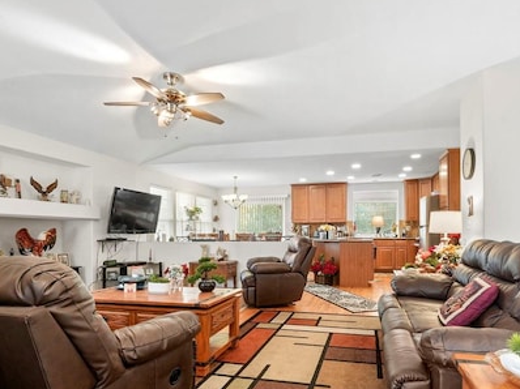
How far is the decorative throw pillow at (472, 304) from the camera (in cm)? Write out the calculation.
Edges: (443, 325), (491, 279)
Physical size ≈ 41.9 cm
Size in the image = √((491 − 443)² + (325 − 279)²) = 66 px
Focal length ≈ 350 px
Depth = focal length × physical size / size in the image = 350 × 41.9 / 66 = 222.2 cm
